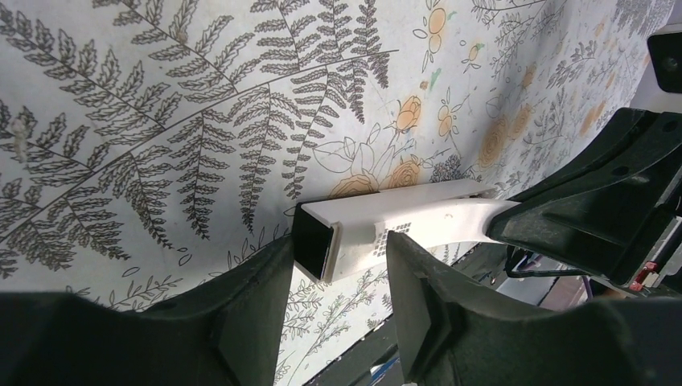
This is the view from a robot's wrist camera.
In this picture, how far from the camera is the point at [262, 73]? It's 0.113 m away.
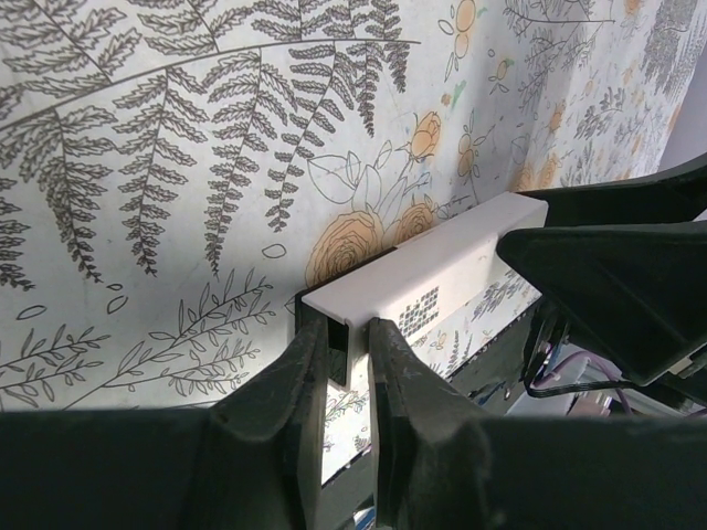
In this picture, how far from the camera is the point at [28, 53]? It's 0.079 m away.
